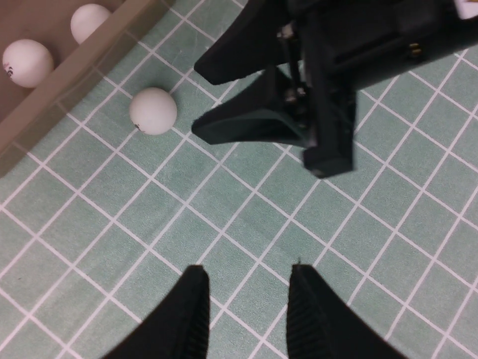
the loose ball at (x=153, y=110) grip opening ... 39 mm
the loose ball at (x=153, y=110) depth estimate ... 368 mm
